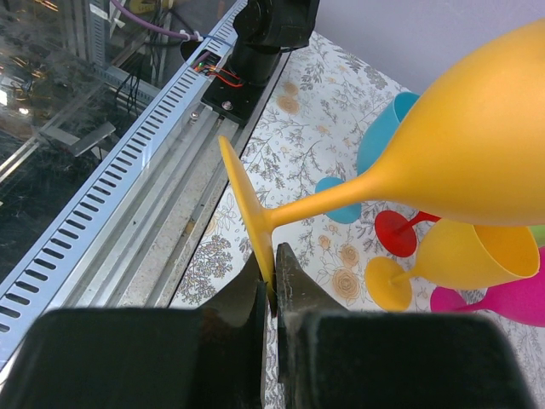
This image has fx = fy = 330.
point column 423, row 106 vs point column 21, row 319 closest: Point column 423, row 106
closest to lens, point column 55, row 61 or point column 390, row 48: Point column 55, row 61
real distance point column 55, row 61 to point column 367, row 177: 42.8 centimetres
